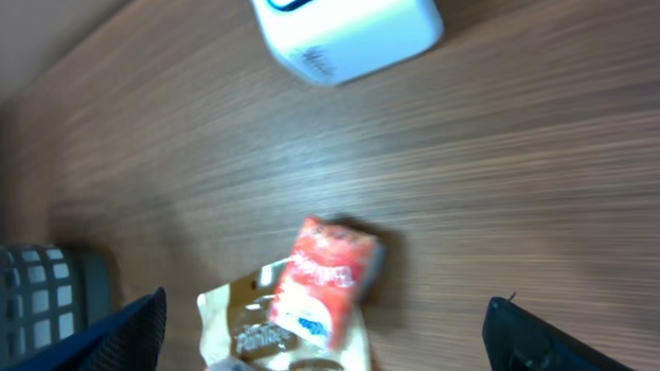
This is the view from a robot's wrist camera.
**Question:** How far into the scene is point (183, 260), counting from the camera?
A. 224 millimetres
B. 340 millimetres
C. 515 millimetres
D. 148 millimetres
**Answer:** B

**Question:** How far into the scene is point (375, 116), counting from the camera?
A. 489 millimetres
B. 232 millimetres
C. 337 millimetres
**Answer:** B

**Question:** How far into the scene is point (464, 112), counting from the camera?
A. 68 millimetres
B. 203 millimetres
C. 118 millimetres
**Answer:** B

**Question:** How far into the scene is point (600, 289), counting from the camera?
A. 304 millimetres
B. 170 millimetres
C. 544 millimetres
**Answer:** B

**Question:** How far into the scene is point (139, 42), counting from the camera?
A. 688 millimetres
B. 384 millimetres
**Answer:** B

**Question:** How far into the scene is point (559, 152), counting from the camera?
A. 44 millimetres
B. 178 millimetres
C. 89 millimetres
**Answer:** B

